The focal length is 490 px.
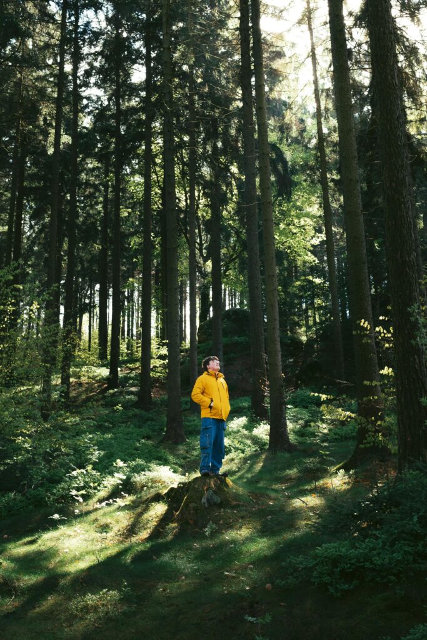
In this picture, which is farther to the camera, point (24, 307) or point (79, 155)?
point (79, 155)

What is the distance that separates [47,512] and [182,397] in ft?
43.4

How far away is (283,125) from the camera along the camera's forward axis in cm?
1500

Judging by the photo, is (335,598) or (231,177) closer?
(335,598)

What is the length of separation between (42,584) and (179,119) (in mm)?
16650

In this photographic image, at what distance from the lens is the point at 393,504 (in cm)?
470

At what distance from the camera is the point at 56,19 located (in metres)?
18.2

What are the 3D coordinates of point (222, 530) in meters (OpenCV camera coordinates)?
(0.12, 2.97, 6.96)

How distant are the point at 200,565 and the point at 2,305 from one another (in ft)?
19.0

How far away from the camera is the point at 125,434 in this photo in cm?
1481

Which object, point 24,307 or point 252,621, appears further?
point 24,307

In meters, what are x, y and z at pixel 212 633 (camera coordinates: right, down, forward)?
(-0.01, 2.69, 4.23)

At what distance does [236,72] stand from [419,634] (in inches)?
635

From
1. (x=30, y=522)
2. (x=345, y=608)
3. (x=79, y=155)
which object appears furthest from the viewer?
(x=79, y=155)

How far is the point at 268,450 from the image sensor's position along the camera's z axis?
38.8 feet

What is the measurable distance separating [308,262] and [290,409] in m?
12.7

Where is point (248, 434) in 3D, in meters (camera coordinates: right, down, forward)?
(0.99, 3.24, 13.98)

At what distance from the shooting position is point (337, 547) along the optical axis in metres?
4.59

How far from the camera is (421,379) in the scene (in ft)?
19.5

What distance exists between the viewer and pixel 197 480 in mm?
7867

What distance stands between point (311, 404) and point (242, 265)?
1101 cm

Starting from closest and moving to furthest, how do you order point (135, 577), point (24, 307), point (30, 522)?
point (135, 577), point (30, 522), point (24, 307)

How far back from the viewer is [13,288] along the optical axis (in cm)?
1086
